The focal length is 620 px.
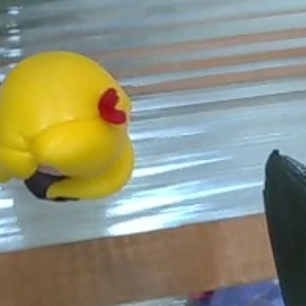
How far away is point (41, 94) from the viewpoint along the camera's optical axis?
14.8cm

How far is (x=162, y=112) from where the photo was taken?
1.089 feet

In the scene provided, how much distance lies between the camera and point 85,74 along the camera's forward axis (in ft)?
0.504

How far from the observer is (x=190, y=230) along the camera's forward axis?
0.192 metres

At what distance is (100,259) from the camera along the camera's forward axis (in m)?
0.186

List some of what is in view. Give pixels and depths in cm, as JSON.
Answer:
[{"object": "yellow toy", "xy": [60, 123], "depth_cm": 14.6}]

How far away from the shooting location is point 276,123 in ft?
1.130

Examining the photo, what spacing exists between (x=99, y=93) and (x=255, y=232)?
0.236 feet

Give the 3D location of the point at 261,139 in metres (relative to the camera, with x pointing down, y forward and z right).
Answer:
(-0.008, 0.343, 0.059)

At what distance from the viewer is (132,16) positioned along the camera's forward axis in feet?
1.073

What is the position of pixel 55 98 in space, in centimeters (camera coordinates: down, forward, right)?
(-1.3, 14.8, -2.4)

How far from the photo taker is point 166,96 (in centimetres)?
33.2

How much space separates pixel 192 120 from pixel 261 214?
0.145m
